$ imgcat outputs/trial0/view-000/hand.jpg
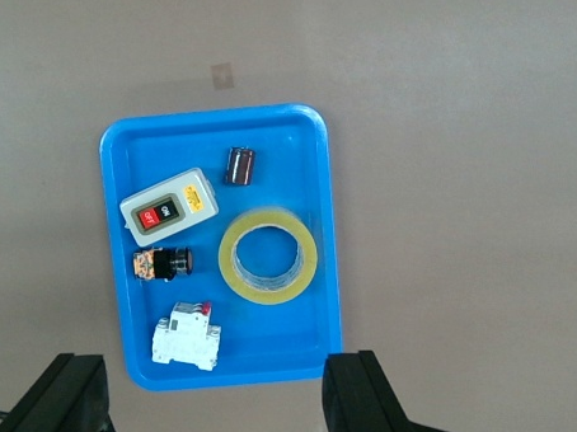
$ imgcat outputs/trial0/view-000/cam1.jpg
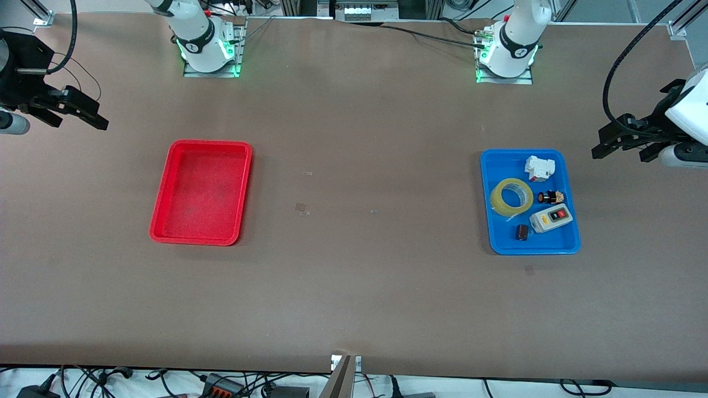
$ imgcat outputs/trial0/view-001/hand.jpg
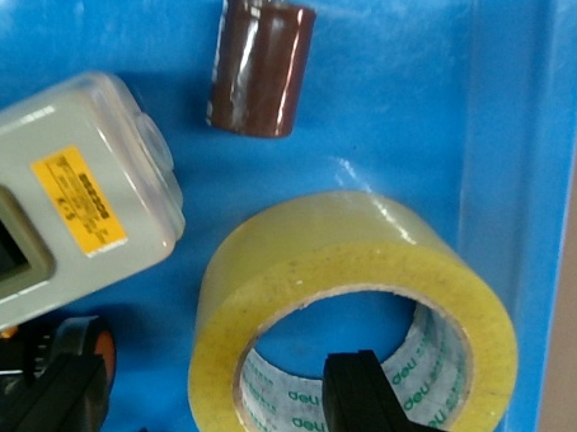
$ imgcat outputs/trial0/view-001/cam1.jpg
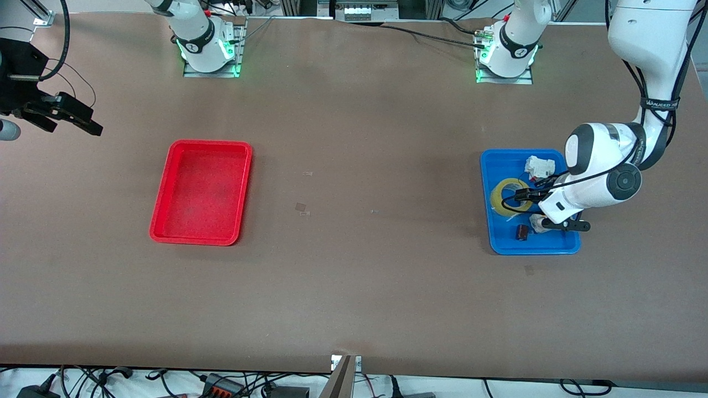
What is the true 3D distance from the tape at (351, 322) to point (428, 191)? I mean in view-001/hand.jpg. Approximately 7 cm.
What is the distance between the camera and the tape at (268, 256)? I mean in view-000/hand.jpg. It's 62 cm away.
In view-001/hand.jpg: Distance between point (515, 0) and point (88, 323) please I'd say 19 cm.
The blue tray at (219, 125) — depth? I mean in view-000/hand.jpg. Looks like 57 cm.
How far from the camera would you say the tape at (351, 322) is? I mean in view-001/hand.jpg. Maybe 22 cm.
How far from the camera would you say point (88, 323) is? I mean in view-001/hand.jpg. Estimated at 19 cm.
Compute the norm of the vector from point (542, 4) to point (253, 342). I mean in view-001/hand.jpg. That's roughly 14 cm.
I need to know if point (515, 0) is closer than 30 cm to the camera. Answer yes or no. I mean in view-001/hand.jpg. Yes.
